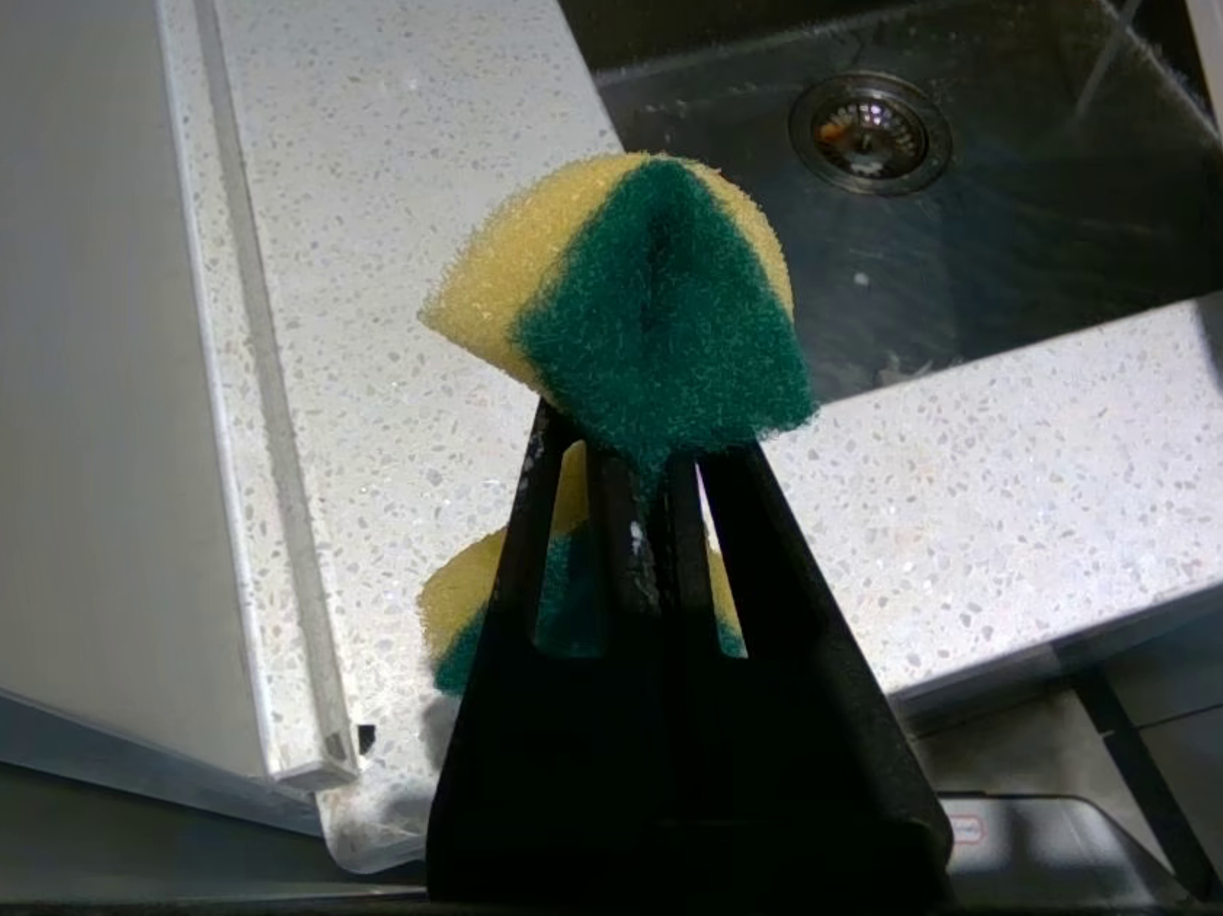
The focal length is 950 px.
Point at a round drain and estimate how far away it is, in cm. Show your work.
Pixel: (873, 147)
Endpoints: (791, 133), (947, 133)
Apparent size = 947 - 791 = 156 px
Actual size ≈ 11.6 cm
Depth = focal length · actual size / apparent size = 950 · 11.6 / 156 = 70.6 cm
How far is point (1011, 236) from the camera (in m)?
0.65
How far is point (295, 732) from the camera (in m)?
0.28
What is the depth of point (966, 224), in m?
0.66
